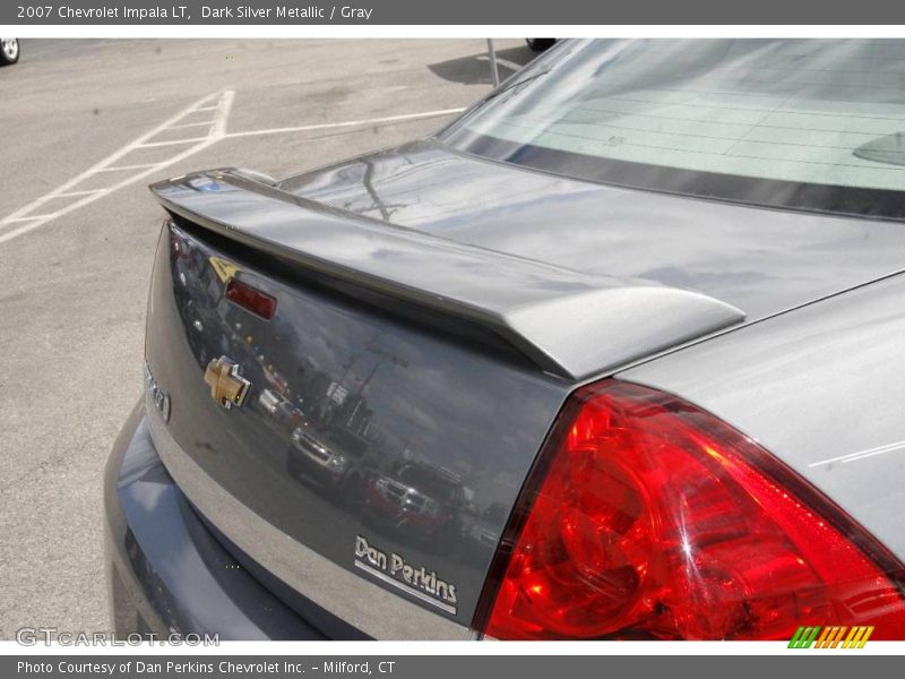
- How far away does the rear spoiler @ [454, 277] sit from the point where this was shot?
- Roughly 2325 millimetres from the viewpoint.
